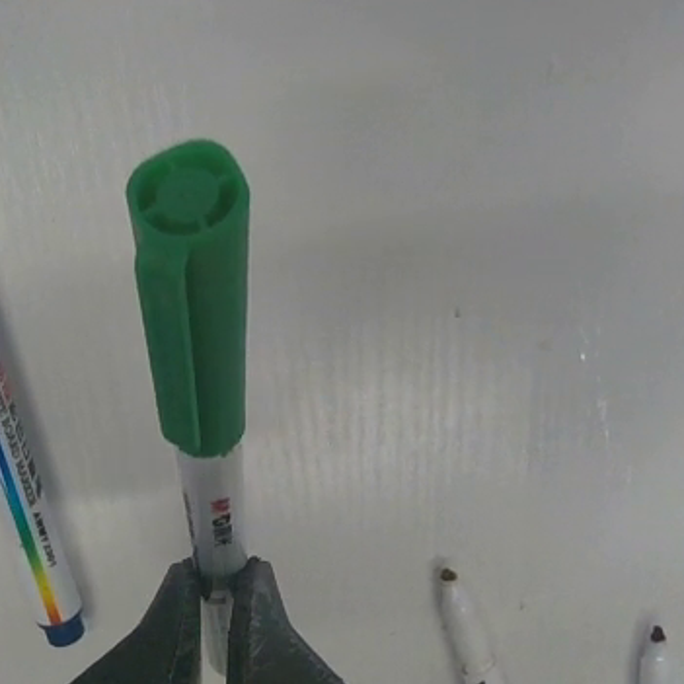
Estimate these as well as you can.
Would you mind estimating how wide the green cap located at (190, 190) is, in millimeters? 11 millimeters
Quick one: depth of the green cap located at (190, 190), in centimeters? 7.1 centimeters
